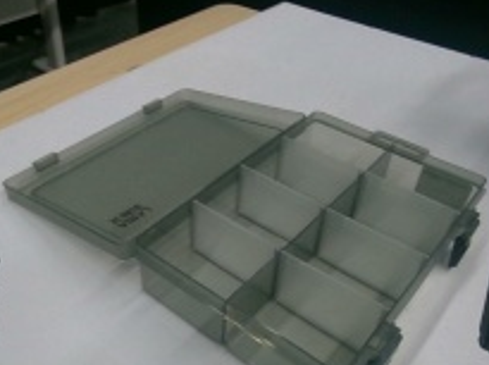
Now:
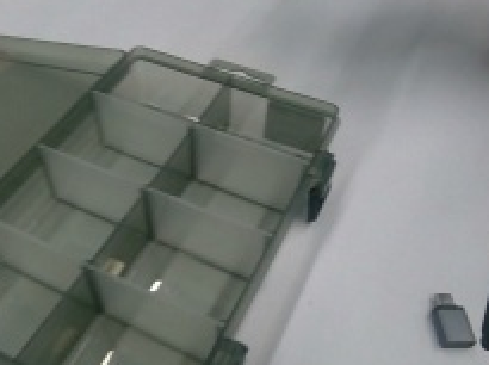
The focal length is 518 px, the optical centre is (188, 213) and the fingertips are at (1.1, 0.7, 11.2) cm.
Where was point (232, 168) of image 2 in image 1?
[388, 213]
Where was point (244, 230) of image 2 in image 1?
[404, 250]
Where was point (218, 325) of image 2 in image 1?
[384, 309]
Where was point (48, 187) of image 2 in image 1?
[236, 201]
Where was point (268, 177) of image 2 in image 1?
[418, 225]
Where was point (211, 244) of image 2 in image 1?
[367, 264]
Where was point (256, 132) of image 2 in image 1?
[410, 189]
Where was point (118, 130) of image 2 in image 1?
[293, 170]
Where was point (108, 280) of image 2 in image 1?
[294, 265]
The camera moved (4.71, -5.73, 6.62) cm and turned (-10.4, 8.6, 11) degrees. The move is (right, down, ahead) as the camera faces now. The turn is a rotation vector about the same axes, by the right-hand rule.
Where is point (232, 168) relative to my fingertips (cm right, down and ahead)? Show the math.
In image 1: (388, 213)
Lens distortion: small
Without the rotation = (388, 213) rotated by (10.4, -8.6, -11) degrees = (294, 90)
Parallax in y = 90 - 168 = -78 px
Pixels from centre = 90 - 213 = -123 px
Depth = (focal length * move down - pixels from centre * move ahead) / parallax = (518 * (-5.73) - (-123) * 6.62) / (-78) = (-2968.14 - (-814.26)) / (-78) = -2153.88 / (-78) = 27.6 cm
Right of the camera = (x - centre x) * depth / focal length = (232 - 188) * 27.6 / 518 = 2.3 cm
Down from the camera = (y - centre y) * depth / focal length = (168 - 213) * 27.6 / 518 = -2.4 cm
From the fingertips = (right, down, depth) - fingertips = (2.3, -2.4, 27.6) - (1.1, 0.7, 11.2) = (1.2, -3.1, 16.4) cm
Between the fingers? no
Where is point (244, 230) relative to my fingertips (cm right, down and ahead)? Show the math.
In image 1: (404, 250)
Lens distortion: small
Without the rotation = (404, 250) rotated by (10.4, -8.6, -11) degrees = (314, 123)
Parallax in y = 123 - 230 = -107 px
Pixels from centre = 123 - 213 = -90 px
Depth = (focal length * move down - pixels from centre * move ahead) / parallax = (518 * (-5.73) - (-90) * 6.62) / (-107) = (-2968.14 - (-595.8)) / (-107) = -2372.34 / (-107) = 22.2 cm
Right of the camera = (x - centre x) * depth / focal length = (244 - 188) * 22.2 / 518 = 2.4 cm
Down from the camera = (y - centre y) * depth / focal length = (230 - 213) * 22.2 / 518 = 0.7 cm
From the fingertips = (right, down, depth) - fingertips = (2.4, 0.7, 22.2) - (1.1, 0.7, 11.2) = (1.3, 0.0, 11.0) cm
Between the fingers? no
